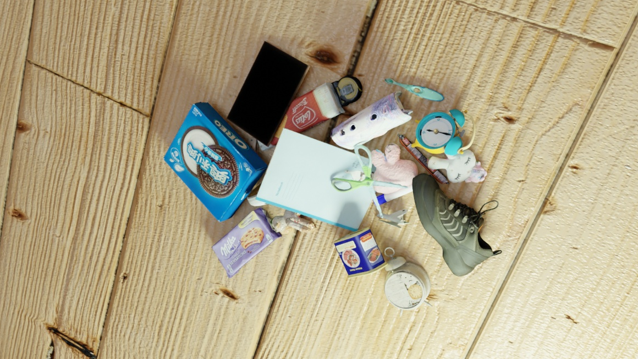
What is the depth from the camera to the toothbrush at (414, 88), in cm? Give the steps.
Opposite edges: (384, 81), (444, 98)
Real size across the view ≈ 13.2 cm
Size in the image = sqrt((444 - 384)^2 + (98 - 81)^2) = 62 px
Focal length ≈ 500 px
Depth = focal length * real size / size in the image = 500 * 13.2 / 62 = 106.5 cm
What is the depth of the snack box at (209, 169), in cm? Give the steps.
Opposite edges: (180, 126), (247, 196)
Real size across the view ≈ 24.1 cm
Size in the image = sqrt((247 - 180)^2 + (196 - 126)^2) = 97 px
Depth = focal length * real size / size in the image = 500 * 24.1 / 97 = 124.2 cm
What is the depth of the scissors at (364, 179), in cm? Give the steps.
Opposite edges: (342, 174), (405, 222)
Real size across the view ≈ 17.4 cm
Size in the image = sqrt((405 - 342)^2 + (222 - 174)^2) = 79 px
Depth = focal length * real size / size in the image = 500 * 17.4 / 79 = 110.1 cm
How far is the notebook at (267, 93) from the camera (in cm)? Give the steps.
Opposite edges: (288, 53), (248, 134)
Real size across the view ≈ 21.2 cm
Size in the image = sqrt((288 - 248)^2 + (134 - 53)^2) = 90 px
Depth = focal length * real size / size in the image = 500 * 21.2 / 90 = 117.8 cm
